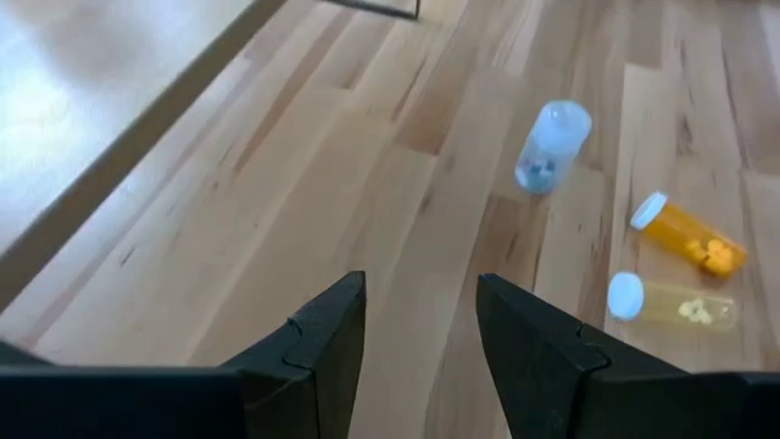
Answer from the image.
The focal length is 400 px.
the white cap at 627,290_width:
0.02 m
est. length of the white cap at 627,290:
0.03 m
